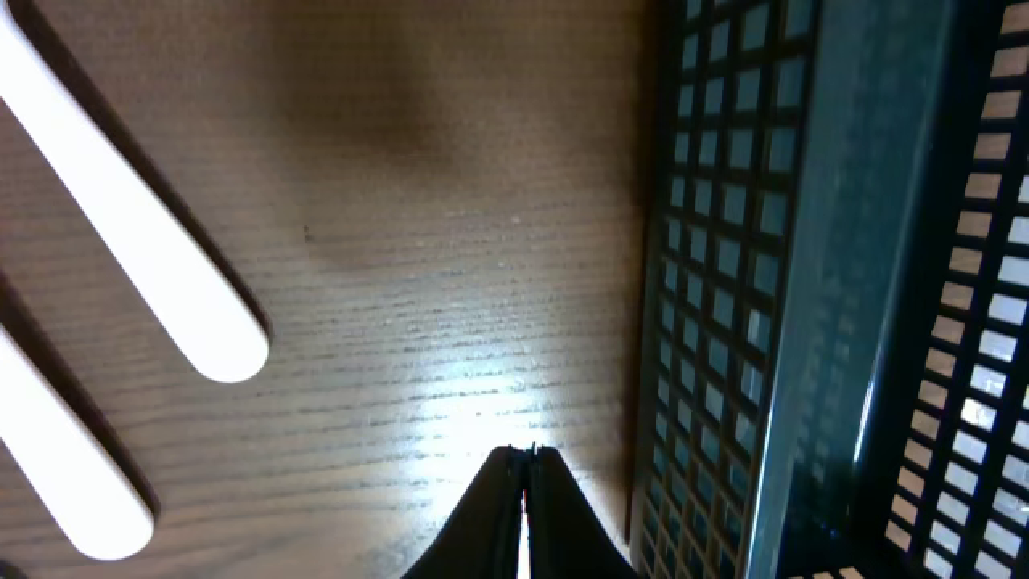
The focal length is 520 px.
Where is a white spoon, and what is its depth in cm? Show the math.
Pixel: (190, 296)
Edges: (87, 217), (141, 177)
Size in pixels = √((141 − 87)² + (217 − 177)²) = 67 px
True size ≈ 1.8 cm
Distance = focal length × true size ÷ size in pixels = 520 × 1.8 ÷ 67 = 14.0 cm
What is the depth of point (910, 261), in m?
0.19
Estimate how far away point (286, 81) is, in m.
0.14
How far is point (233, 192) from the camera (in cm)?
14.5
